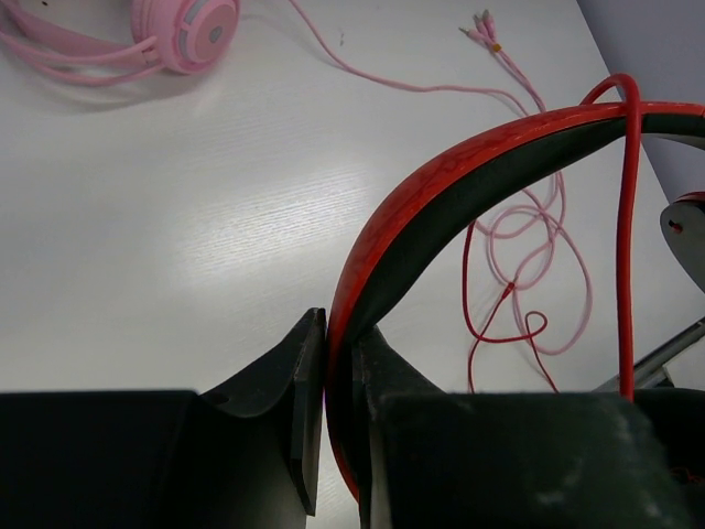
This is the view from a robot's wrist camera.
With the spot at (540,144) set to zero depth, the spot at (227,214) sits at 30.9 cm.
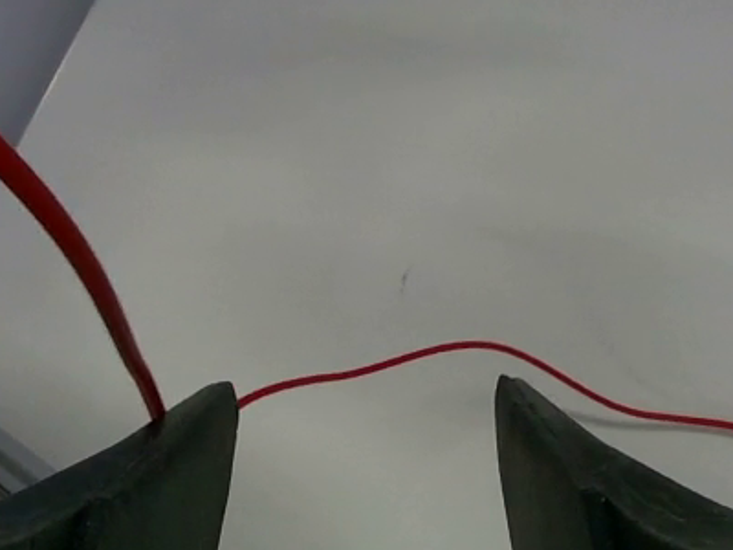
With the spot at (233,21) set to zero depth, the spot at (2,90) sits at 13.8 cm.
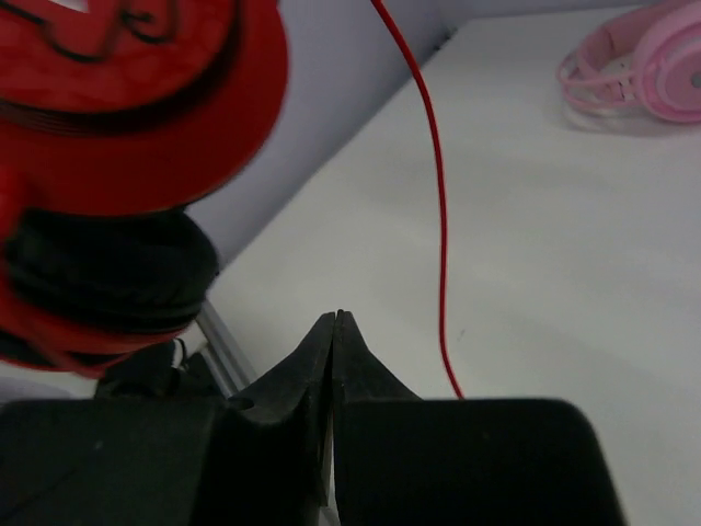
With the spot at (184,307) set to zero depth, the spot at (236,286) sits at 53.0 cm.
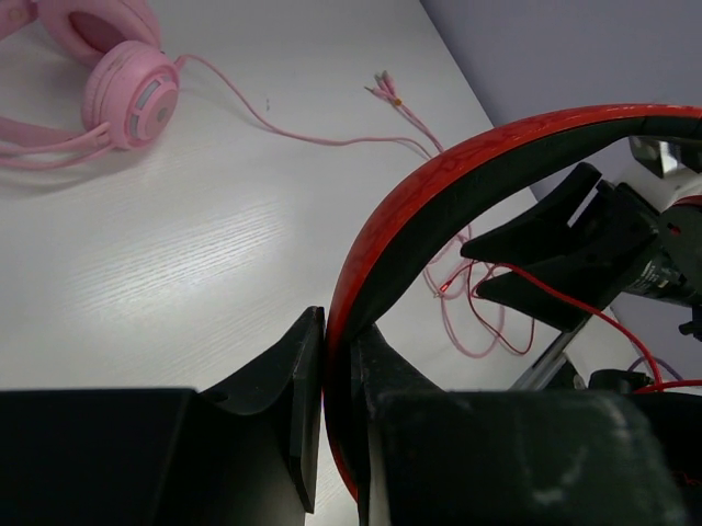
With the spot at (512,146) set to zero depth, the spot at (443,146) sits at 61.9 cm.
